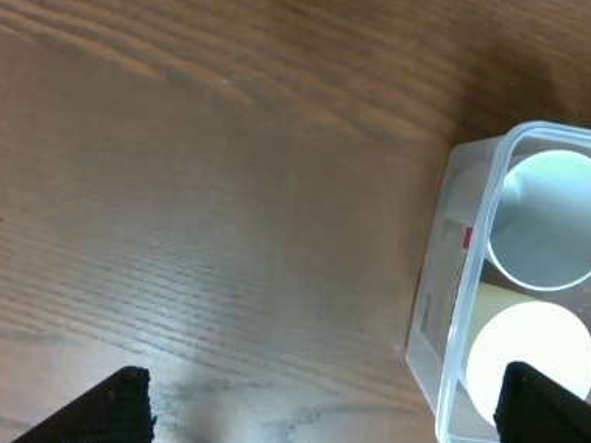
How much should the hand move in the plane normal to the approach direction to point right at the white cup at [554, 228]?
The in-plane displacement from the gripper axis to the white cup at [554, 228] amounts to 5.9 inches right and 3.0 inches down.
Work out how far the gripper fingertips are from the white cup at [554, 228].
The gap between the jaw tips and the white cup at [554, 228] is about 10.5 inches.
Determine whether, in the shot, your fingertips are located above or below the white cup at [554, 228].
In the shot, the fingertips are below the white cup at [554, 228].
